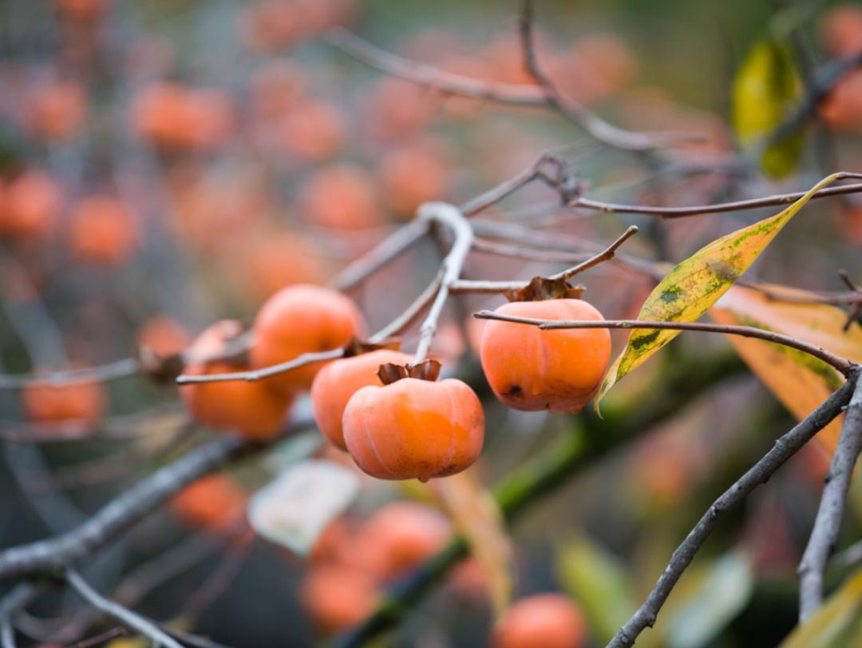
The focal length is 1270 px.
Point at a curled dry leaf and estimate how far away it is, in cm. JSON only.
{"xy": [699, 285], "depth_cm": 57.9}
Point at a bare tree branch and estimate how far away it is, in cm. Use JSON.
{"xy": [496, 93], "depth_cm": 93.4}
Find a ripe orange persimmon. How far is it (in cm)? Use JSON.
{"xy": [413, 428], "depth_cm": 56.8}
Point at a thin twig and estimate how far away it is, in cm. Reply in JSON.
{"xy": [685, 326], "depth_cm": 52.1}
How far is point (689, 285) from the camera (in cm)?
57.9
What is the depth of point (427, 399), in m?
0.573
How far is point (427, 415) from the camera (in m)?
0.569
